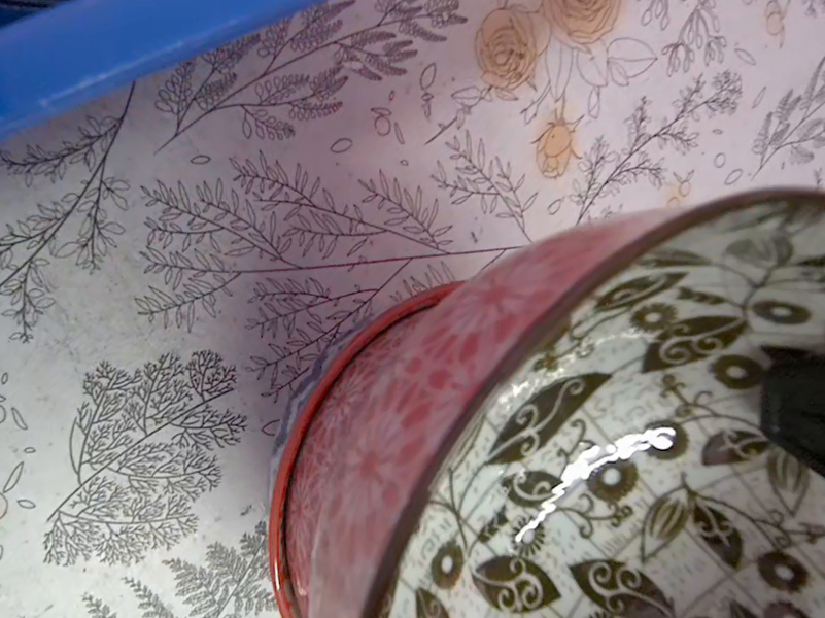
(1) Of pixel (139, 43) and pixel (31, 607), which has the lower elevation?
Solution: The one that's lower is pixel (31, 607).
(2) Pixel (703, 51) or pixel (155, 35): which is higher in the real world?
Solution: Of pixel (703, 51) and pixel (155, 35), pixel (155, 35) is higher.
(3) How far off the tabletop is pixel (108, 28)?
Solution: Pixel (108, 28) is 3.9 inches above the tabletop.
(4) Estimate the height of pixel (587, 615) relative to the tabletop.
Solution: Relative to the tabletop, the height of pixel (587, 615) is 4.2 inches.
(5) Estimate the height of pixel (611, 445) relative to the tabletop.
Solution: Pixel (611, 445) is 4.0 inches above the tabletop.
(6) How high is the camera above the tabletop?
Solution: The lens's height over the tabletop is 8.4 inches.
